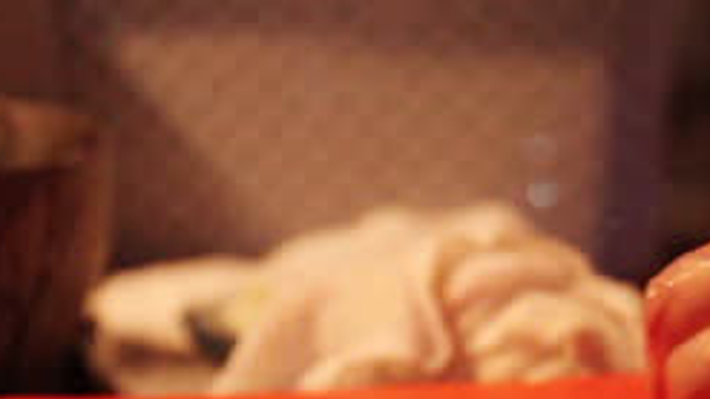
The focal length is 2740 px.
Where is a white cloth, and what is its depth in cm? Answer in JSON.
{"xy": [377, 308], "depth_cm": 143.3}
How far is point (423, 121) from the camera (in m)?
1.938
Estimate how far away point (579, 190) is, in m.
1.964
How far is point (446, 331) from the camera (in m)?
1.424
